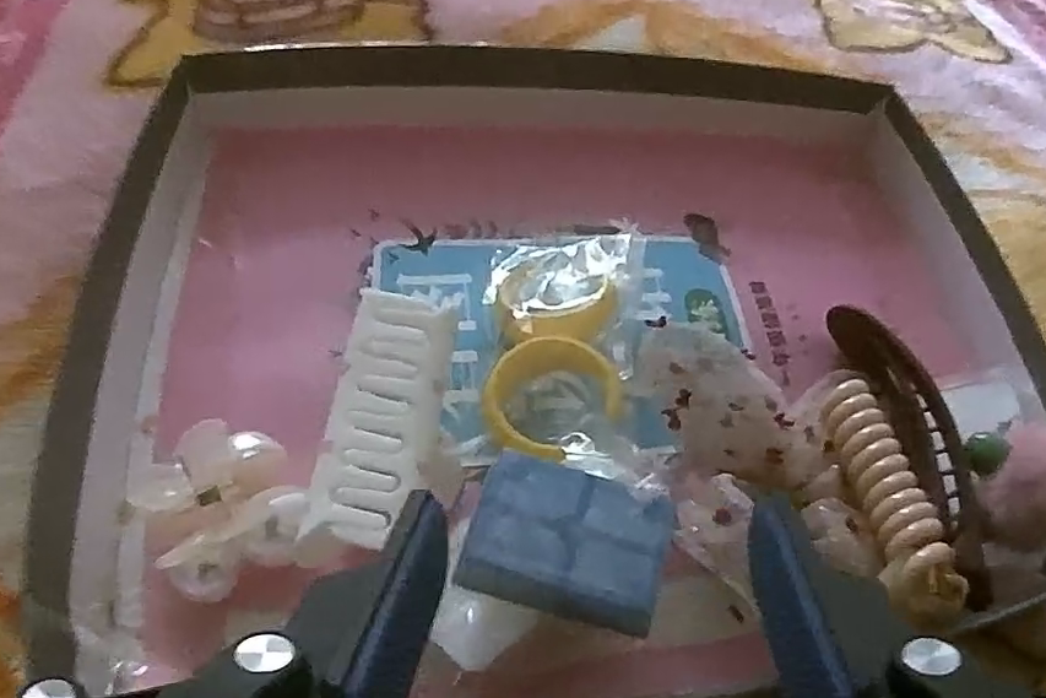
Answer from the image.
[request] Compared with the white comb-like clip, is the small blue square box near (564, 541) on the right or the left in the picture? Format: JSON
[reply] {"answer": "right"}
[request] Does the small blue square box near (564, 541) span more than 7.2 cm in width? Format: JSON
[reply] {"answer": false}
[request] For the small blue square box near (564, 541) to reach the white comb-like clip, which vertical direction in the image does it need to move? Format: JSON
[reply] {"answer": "up"}
